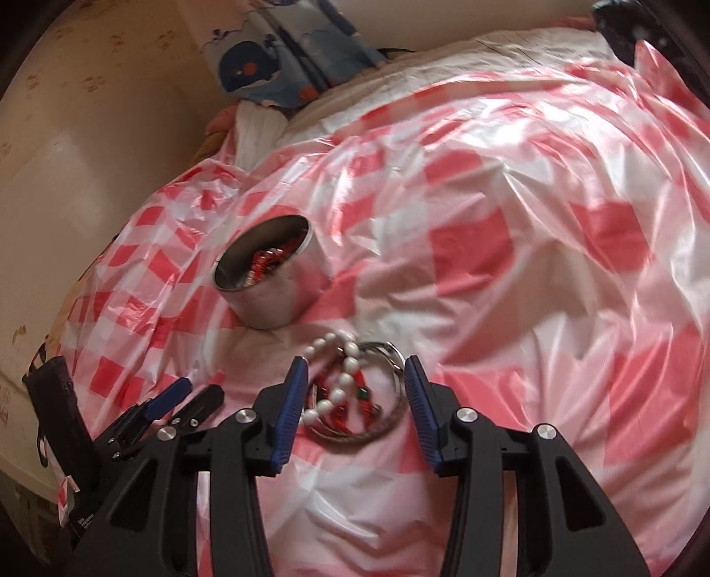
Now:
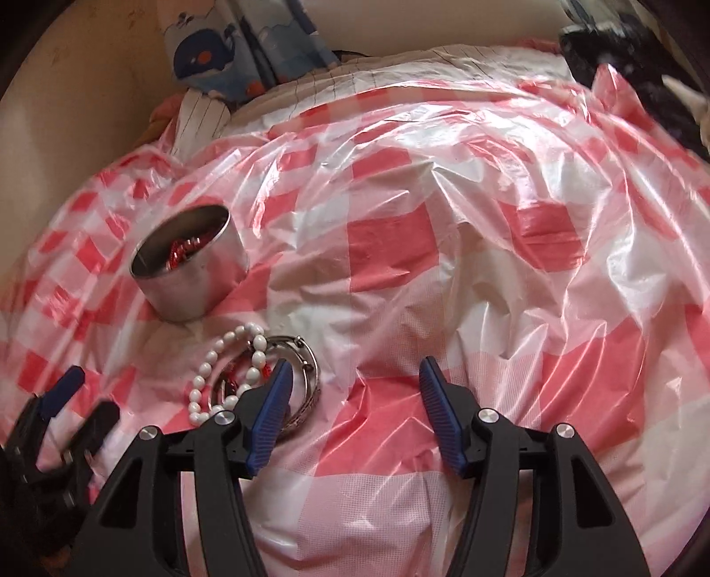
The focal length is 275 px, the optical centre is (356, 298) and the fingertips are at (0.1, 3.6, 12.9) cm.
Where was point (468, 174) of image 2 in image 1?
[538, 174]
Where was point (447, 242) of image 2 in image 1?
[524, 246]
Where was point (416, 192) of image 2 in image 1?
[491, 196]
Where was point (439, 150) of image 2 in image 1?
[507, 150]
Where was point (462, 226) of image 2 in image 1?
[537, 229]
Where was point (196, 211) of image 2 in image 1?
[273, 222]
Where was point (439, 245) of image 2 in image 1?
[517, 249]
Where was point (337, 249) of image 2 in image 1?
[421, 256]
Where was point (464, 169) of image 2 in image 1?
[534, 169]
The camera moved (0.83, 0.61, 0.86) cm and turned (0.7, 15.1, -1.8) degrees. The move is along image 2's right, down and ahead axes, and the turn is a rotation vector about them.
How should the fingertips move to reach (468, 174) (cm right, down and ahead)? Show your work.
In image 1: (538, 174)
Lens distortion: too large to triangulate
Estimated depth: about 16.5 cm
Right of the camera: about 7.8 cm
Down from the camera: about -8.6 cm
From the fingertips = (right, down, depth) - fingertips = (7.8, -8.6, 16.5) - (0.1, 3.6, 12.9) = (7.7, -12.2, 3.6) cm
Is that point where the fingertips would close? no
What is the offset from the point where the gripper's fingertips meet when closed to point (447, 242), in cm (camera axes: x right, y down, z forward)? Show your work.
In image 1: (524, 246)
Lens distortion: too large to triangulate
Estimated depth: about 14.2 cm
Right of the camera: about 5.0 cm
Down from the camera: about -3.0 cm
From the fingertips = (right, down, depth) - fingertips = (5.0, -3.0, 14.2) - (0.1, 3.6, 12.9) = (4.9, -6.6, 1.3) cm
Is that point where the fingertips would close? no
